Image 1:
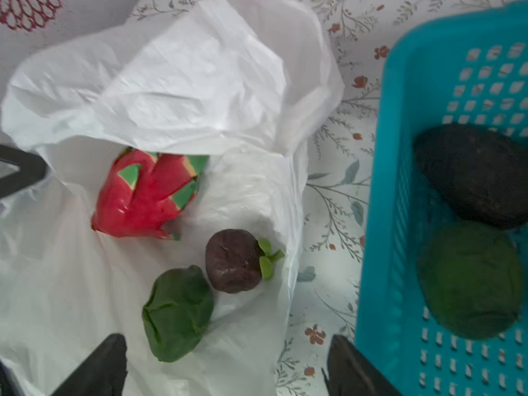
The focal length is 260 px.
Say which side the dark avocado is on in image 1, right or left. Right
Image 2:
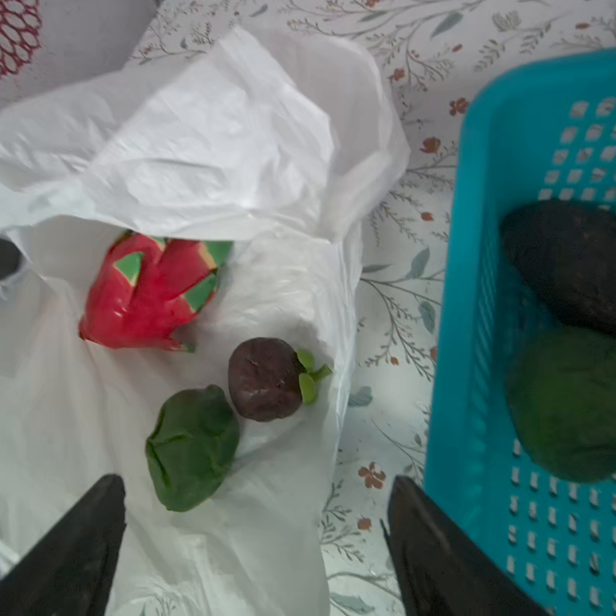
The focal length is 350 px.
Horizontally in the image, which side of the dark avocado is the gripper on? Left
